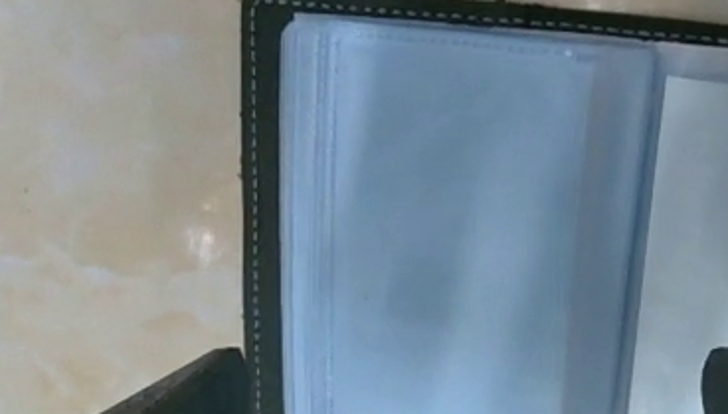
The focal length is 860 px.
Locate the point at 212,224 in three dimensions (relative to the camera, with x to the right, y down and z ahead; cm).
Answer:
(-3.3, 0.4, 20.1)

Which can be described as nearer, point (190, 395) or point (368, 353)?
point (190, 395)

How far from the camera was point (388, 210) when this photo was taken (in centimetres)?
17.4

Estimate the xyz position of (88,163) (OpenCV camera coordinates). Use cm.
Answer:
(-6.2, -1.0, 20.9)

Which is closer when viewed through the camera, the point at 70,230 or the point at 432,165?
the point at 432,165

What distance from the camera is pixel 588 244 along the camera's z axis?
161 mm

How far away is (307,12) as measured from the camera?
0.174 meters

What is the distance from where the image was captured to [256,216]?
189mm

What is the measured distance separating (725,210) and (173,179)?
4.73 inches

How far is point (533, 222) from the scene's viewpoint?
0.538 feet

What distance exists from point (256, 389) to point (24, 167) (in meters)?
0.076

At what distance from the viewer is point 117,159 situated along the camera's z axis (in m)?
0.205

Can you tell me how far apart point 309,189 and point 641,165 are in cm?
6.7

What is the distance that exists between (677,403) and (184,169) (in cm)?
11.8

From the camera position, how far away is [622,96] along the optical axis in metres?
0.153

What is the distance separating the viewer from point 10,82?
210 mm

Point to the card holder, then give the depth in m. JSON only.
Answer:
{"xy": [645, 262], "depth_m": 0.159}
